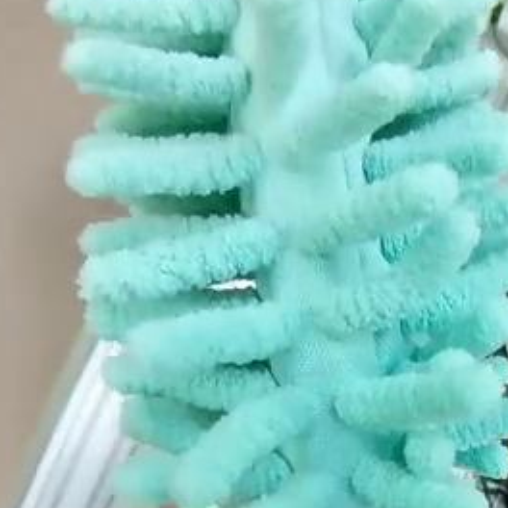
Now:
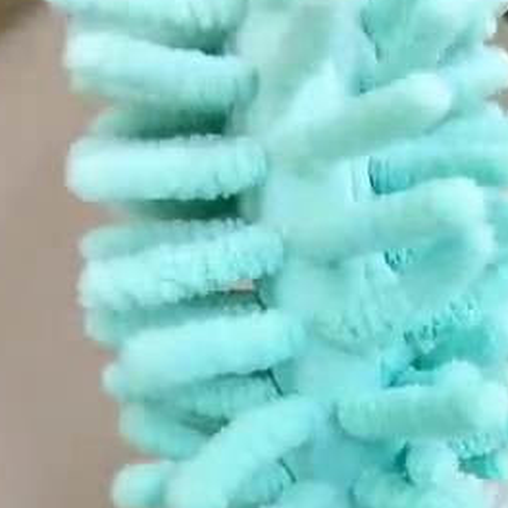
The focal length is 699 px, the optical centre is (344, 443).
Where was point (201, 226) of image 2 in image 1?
moved
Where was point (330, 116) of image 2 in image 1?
moved
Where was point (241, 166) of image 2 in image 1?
moved
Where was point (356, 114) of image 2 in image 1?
moved
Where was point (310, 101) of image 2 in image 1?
moved
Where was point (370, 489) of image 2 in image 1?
moved
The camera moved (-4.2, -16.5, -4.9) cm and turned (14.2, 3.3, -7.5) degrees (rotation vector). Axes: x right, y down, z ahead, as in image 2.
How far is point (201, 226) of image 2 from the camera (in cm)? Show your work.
Match in image 1: it moved, so can't triangulate
Estimated depth ≈ 9.7 cm
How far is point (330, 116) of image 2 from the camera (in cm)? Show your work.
Match in image 1: it moved, so can't triangulate
Estimated depth ≈ 8.8 cm
